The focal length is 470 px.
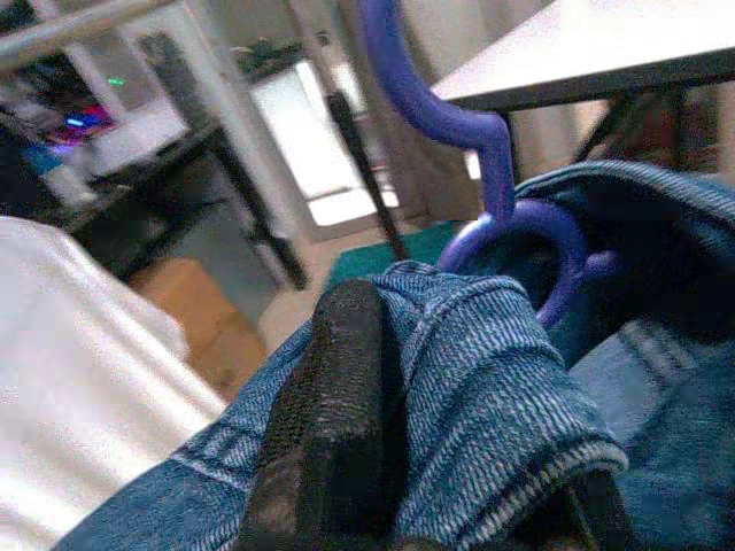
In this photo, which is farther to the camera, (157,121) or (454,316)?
(157,121)

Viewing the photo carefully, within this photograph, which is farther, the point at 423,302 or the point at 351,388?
the point at 423,302

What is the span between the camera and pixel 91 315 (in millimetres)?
458

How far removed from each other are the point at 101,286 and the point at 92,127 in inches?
34.39

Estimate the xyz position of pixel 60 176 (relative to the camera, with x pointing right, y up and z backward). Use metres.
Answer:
(-0.672, 0.216, -0.999)

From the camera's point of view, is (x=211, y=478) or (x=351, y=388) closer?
(x=351, y=388)

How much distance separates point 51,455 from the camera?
37.0 centimetres

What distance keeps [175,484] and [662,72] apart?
39.8cm

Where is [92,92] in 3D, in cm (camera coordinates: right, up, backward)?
(-67.1, 44.2, -111.3)

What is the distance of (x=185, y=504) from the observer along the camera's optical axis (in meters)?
0.093

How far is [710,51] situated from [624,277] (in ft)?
0.992

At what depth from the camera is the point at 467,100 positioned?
18.00 inches

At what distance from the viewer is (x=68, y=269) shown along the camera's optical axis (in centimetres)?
45.7

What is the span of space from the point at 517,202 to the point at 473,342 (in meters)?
0.051

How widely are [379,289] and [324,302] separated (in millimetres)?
14

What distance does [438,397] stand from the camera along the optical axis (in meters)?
0.067

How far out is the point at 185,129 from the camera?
1240 mm

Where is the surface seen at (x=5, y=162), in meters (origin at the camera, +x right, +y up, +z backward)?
(-0.675, 0.210, -0.853)

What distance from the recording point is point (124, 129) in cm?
107.4

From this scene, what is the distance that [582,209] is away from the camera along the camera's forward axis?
0.107 m

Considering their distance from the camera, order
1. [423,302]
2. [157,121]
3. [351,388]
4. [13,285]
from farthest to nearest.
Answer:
[157,121] > [13,285] > [423,302] > [351,388]

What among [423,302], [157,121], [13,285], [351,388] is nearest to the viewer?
[351,388]

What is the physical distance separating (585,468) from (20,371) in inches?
17.66
